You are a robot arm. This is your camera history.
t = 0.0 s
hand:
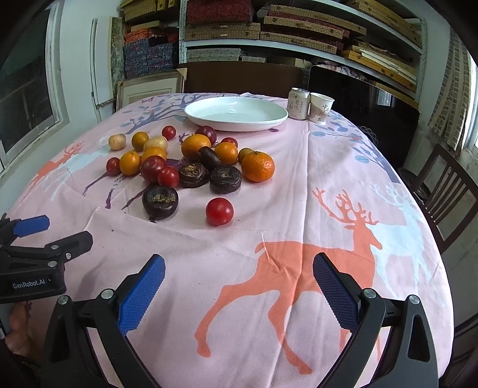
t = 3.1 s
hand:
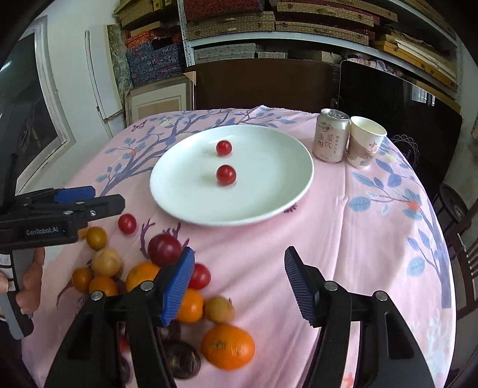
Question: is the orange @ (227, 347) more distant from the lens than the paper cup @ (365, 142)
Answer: No.

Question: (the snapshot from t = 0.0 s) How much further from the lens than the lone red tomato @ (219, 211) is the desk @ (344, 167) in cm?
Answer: Approximately 10.3 cm.

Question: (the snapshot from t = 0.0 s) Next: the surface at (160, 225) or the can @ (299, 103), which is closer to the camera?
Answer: The surface at (160, 225).

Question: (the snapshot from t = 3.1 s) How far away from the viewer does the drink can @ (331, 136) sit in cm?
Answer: Approximately 27.0 cm.

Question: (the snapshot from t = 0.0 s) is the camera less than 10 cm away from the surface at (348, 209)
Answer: No.

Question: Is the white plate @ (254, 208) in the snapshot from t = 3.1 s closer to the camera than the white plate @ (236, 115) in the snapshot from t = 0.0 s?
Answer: Yes.

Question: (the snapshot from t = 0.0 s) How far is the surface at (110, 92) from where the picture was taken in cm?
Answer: Approximately 106.6 cm.

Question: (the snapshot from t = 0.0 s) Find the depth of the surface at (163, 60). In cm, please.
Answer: Approximately 104.2 cm.

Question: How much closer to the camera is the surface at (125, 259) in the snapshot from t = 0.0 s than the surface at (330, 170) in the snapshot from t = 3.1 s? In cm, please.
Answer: 14.0 cm.

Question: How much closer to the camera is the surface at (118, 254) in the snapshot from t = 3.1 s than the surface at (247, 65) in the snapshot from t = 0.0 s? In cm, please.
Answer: 77.5 cm.

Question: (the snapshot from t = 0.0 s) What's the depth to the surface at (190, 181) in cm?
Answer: Approximately 23.0 cm.

